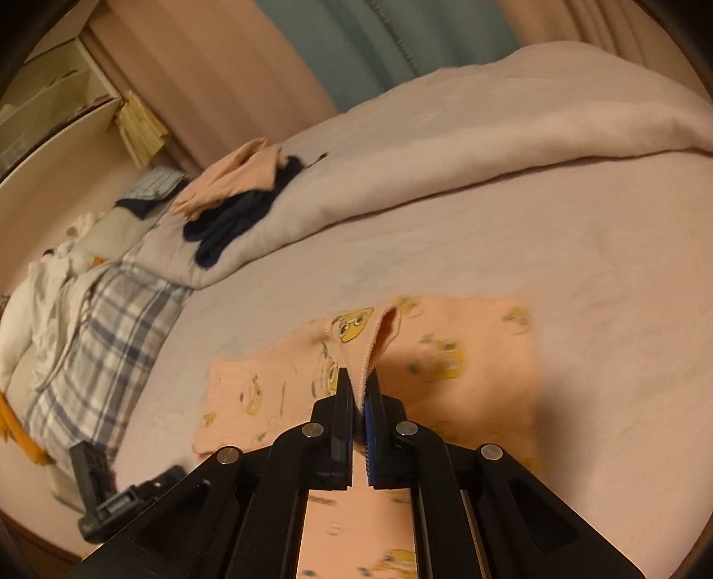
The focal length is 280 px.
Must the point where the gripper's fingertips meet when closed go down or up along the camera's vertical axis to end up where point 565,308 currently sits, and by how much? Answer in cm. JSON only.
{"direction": "up", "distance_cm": 3.4}

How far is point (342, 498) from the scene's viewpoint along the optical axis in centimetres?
17.7

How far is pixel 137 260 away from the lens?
659mm

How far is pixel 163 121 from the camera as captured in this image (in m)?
0.936

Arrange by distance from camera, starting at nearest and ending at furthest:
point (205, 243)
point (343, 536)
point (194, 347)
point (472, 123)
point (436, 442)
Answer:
point (436, 442)
point (343, 536)
point (472, 123)
point (194, 347)
point (205, 243)

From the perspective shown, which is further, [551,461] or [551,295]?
[551,295]

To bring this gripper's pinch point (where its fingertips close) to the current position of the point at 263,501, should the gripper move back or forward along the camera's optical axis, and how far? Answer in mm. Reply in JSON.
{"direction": "back", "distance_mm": 79}

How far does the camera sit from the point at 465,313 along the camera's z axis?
217mm

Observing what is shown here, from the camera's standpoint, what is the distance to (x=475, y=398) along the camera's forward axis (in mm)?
174

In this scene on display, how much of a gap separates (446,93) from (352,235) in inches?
20.09

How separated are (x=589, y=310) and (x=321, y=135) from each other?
0.882 m

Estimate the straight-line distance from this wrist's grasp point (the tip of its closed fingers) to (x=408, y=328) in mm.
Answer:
126

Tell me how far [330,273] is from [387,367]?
0.194 meters

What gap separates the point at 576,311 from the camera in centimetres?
16.8

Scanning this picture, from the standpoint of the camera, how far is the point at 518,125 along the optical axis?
0.264 meters

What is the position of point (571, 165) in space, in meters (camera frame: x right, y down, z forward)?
(0.301, -0.192, 0.254)

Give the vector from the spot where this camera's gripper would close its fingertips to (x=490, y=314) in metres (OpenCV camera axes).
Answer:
(0.108, -0.029, 0.074)

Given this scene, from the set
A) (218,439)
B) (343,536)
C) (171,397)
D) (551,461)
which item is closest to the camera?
(551,461)

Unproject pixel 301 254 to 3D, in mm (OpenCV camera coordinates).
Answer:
(-94, -88, 474)

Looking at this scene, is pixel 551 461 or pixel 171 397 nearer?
pixel 551 461

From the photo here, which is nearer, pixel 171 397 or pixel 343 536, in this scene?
pixel 343 536

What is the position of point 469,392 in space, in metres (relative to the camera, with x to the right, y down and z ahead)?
(0.083, 0.063, 0.179)

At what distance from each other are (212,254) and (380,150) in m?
0.445

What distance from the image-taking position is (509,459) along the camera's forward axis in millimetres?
60

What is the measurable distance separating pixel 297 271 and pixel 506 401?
36.7 cm

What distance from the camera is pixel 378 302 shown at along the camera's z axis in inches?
11.76

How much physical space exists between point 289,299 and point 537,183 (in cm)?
38.8
